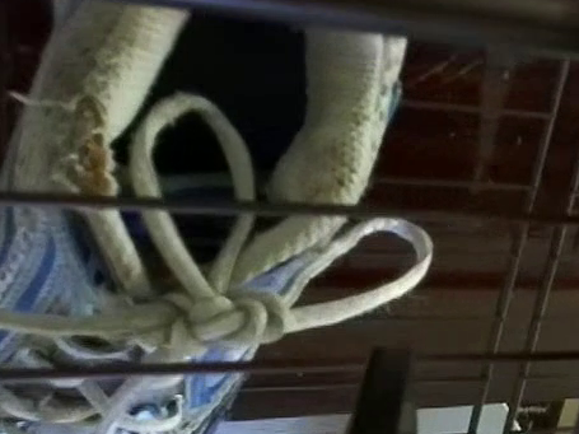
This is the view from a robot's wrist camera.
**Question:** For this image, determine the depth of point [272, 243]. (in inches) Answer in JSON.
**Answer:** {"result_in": 9.4}

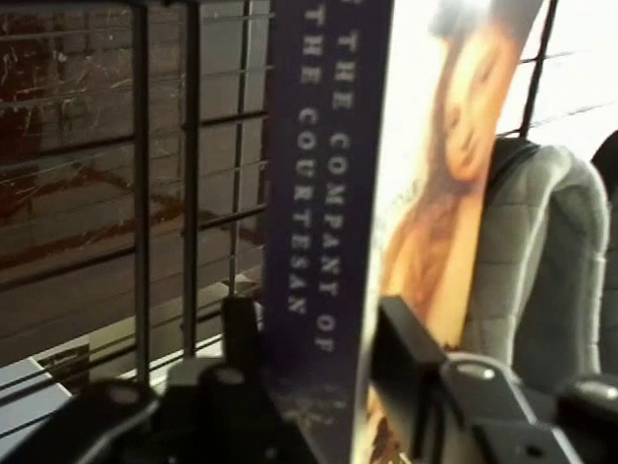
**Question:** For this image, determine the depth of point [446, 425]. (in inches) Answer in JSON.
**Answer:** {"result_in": 5.0}

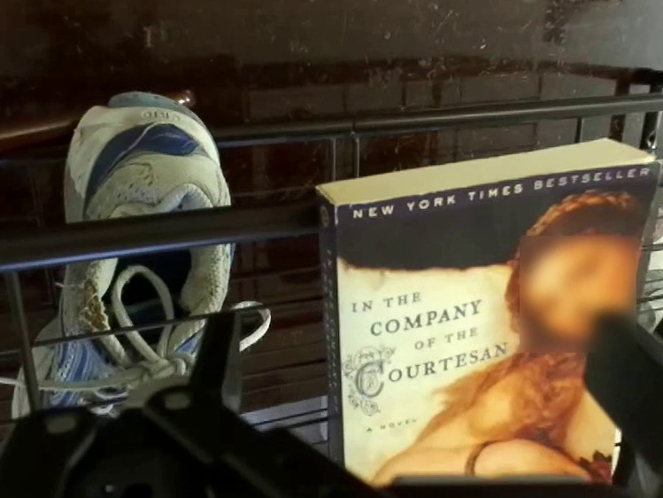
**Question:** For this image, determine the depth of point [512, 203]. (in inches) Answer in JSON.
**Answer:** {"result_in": 9.5}

